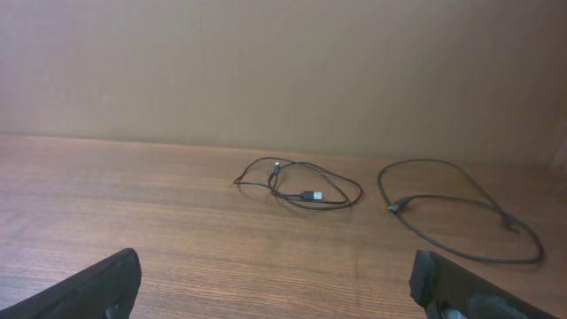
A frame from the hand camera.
distance camera the spot at <72, 236>
[millimeters] 373 millimeters.
Determine whether the spot at <73, 36> is located at a distance greater than 260 millimeters from the camera. Yes.
I'd like the distance from the camera to the spot at <40, 181>. [millimeters] 495 millimeters.
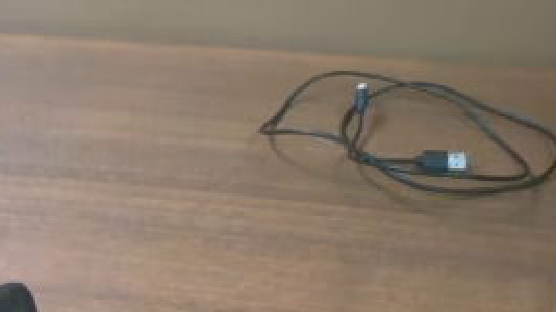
distance camera the spot at <554, 194>
[millimeters] 428 millimeters.
Determine whether the spot at <213, 34> is located at a distance greater than 900 millimeters from the camera. No.
I'd like the distance from the camera to the spot at <182, 88>. [millimeters] 580 millimeters.
